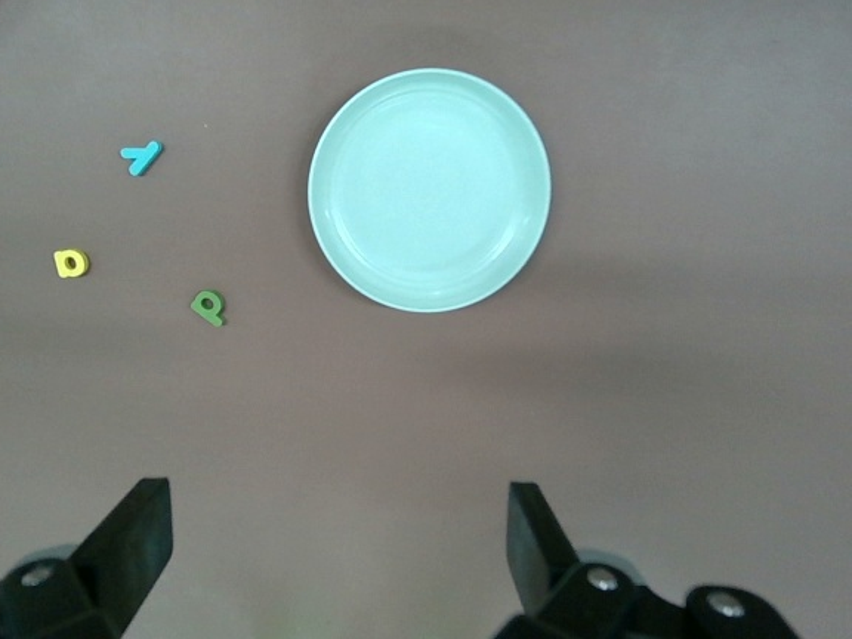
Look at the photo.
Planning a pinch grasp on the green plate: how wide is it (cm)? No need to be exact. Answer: 20 cm
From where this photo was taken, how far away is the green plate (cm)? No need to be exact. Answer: 49 cm
